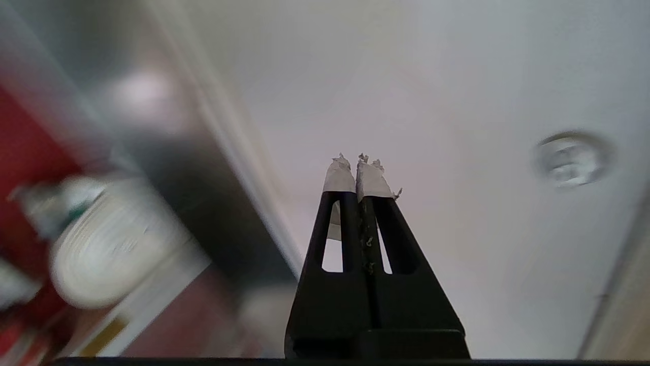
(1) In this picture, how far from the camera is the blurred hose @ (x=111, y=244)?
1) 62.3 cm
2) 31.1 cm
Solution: 1)
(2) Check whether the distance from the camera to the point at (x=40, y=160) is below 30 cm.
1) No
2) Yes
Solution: 1)
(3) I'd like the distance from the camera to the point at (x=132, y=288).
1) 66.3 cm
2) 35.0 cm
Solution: 1)
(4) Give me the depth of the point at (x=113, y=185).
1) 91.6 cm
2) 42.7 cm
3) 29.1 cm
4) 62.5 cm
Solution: 4)
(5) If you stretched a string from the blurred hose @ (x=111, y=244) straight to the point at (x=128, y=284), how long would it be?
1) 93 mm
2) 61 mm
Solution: 1)
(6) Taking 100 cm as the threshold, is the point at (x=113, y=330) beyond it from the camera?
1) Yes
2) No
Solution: 2)
